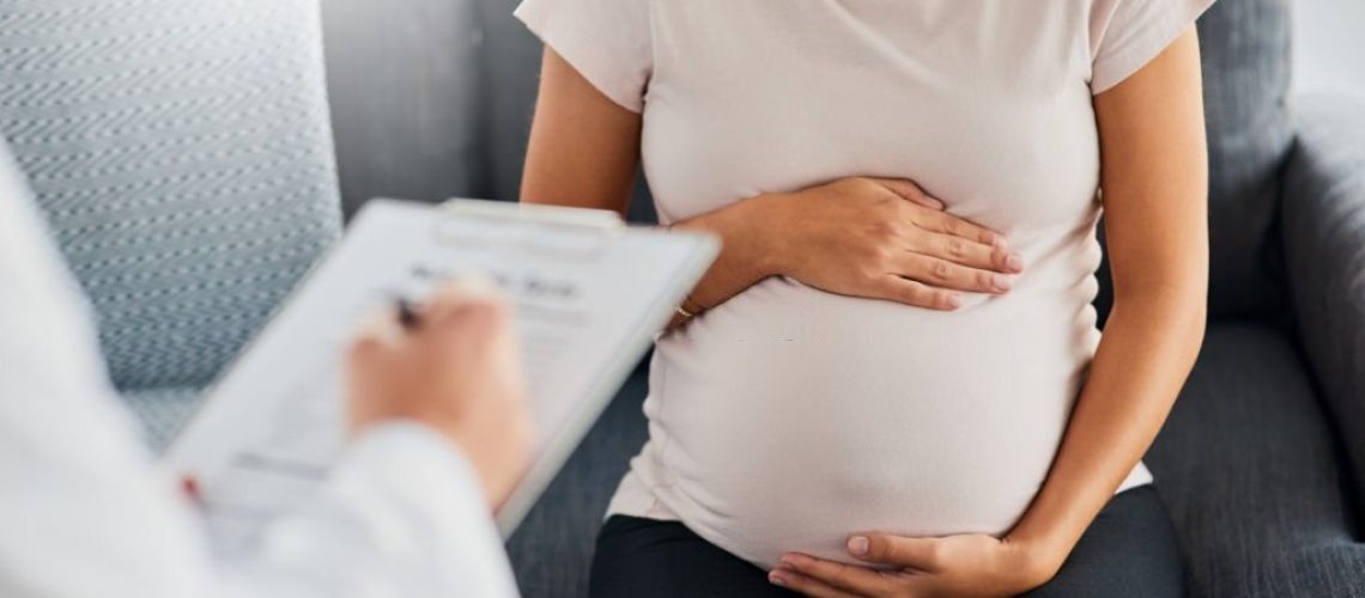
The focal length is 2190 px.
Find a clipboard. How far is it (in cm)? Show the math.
Location: (405, 256)
Opposite edges: (163, 461), (703, 236)
Size in the image = sqrt((703 - 163)^2 + (461 - 236)^2) = 585 px
Actual size ≈ 36.1 cm
Depth = focal length * actual size / size in the image = 2190 * 36.1 / 585 = 135.1 cm
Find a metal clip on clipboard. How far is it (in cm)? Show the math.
Location: (528, 227)
Opposite edges: (436, 219), (623, 232)
Size in the image = sqrt((623 - 436)^2 + (232 - 219)^2) = 187 px
Actual size ≈ 11.9 cm
Depth = focal length * actual size / size in the image = 2190 * 11.9 / 187 = 139.4 cm
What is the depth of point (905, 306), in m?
1.792
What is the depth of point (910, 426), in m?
1.768
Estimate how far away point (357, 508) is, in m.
1.235
